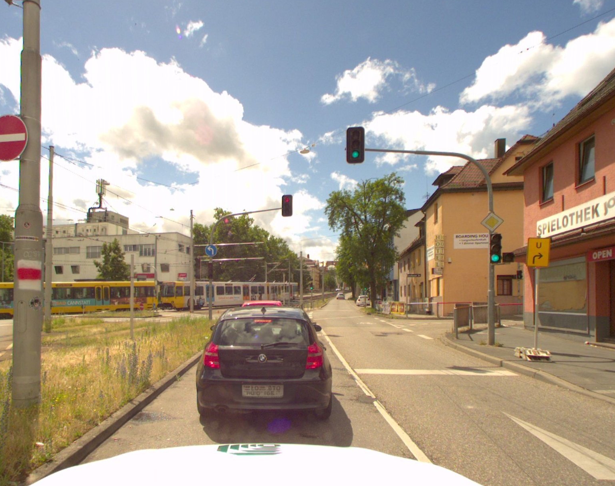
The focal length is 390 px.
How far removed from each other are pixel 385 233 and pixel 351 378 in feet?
107

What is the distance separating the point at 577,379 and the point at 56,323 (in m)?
21.4

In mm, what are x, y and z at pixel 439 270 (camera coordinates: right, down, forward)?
(8458, 1964, 27763)

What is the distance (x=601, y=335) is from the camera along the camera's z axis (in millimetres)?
12276

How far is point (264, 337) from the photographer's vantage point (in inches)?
183

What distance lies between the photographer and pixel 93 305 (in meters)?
36.0

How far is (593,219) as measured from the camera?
11.4 m

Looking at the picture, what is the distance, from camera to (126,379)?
17.9 feet

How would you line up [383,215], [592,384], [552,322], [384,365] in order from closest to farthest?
[592,384]
[384,365]
[552,322]
[383,215]

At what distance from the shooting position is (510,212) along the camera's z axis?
28.5 meters

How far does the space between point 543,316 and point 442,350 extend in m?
5.99

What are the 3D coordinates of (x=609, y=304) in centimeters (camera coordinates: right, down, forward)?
(828, 180, 1239)

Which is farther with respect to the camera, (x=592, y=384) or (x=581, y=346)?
(x=581, y=346)

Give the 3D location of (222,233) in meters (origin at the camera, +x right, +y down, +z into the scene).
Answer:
(-16.96, -1.83, 74.68)

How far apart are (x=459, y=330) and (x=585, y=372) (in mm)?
8615

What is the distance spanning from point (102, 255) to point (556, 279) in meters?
70.5

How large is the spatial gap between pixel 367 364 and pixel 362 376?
1.35m

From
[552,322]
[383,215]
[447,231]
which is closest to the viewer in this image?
[552,322]

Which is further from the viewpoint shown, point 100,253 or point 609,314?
point 100,253

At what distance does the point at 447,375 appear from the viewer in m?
7.74

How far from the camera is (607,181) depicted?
12.5 m

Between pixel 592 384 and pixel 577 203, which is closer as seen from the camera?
pixel 592 384

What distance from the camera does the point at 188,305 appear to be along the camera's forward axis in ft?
142
